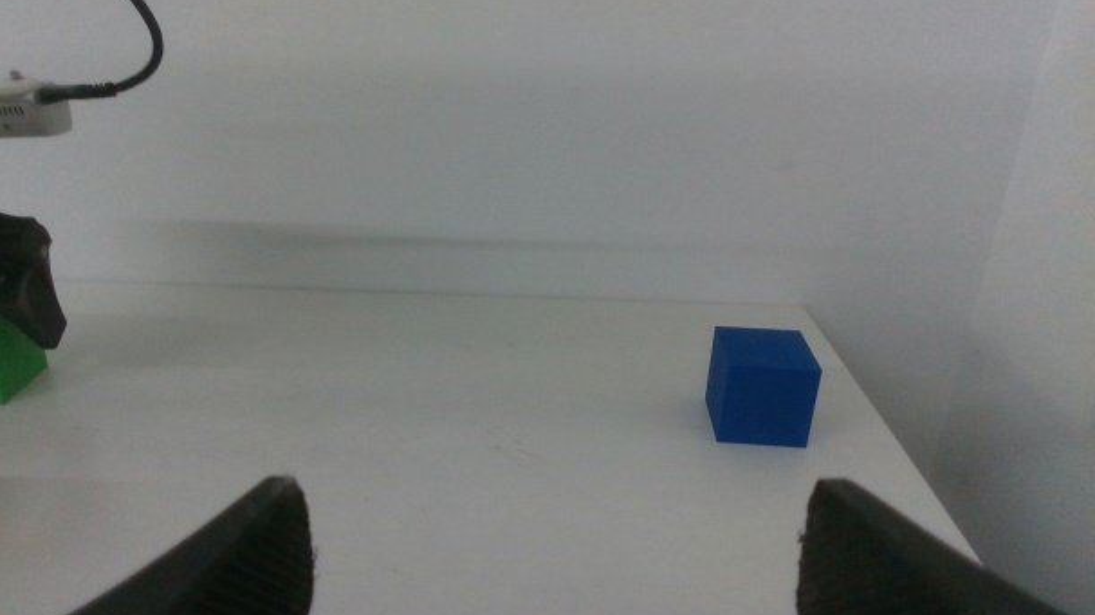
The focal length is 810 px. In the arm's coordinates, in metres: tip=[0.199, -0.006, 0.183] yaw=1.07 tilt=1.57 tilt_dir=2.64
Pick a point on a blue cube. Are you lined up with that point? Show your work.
Blue cube: at (762, 386)
Going straight down, the gripper lands: below the picture
Error right in the picture ≈ 0.133 m
Error up in the picture ≈ 0.326 m
Picture right, in the arm's axes = (cos(yaw), sin(yaw)) = (cos(1.07), sin(1.07)) = (0.480, 0.877)
Picture up, in the arm's axes = (-sin(yaw), cos(yaw)) = (-0.877, 0.480)
Move = error right × picture right + error up × picture up = 0.133 × (0.480, 0.877) + 0.326 × (-0.877, 0.480) = (-0.222, 0.273) m
Goal = tip + move = (0.199, -0.006) + (-0.222, 0.273) = (-0.023, 0.267) m
Distance to move = √((-0.222)² + 0.273²) = 0.352 m
Lined up (within 0.02 m)? 0.352 ≥ 0.02, so no
